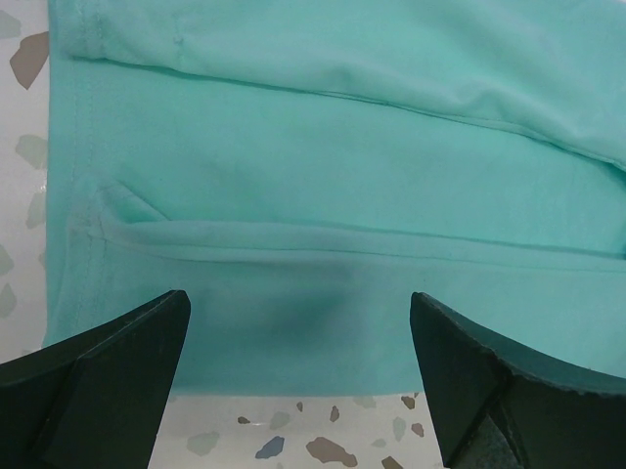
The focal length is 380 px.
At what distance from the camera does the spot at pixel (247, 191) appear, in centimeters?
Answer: 18.5 centimeters
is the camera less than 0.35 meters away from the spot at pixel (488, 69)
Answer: Yes
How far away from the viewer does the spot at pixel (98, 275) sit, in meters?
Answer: 0.169 meters
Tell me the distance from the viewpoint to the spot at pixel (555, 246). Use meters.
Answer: 0.233 meters
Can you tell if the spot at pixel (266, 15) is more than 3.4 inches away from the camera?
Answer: Yes
